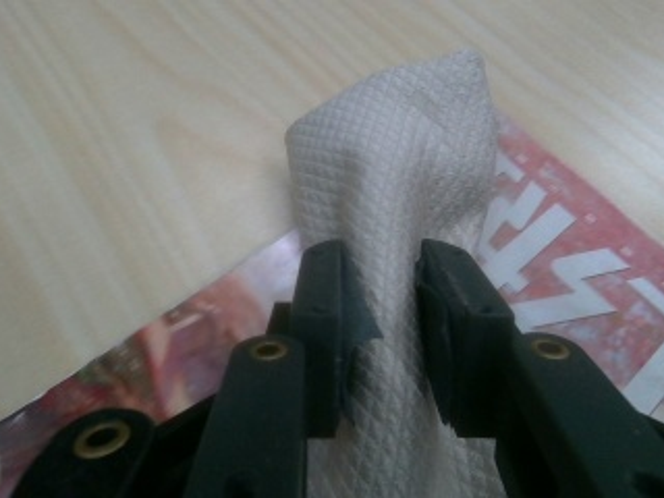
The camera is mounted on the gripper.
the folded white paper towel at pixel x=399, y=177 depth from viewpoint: 9.4cm.
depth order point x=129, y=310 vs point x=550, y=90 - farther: Point x=550, y=90.
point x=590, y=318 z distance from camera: 11.8cm.
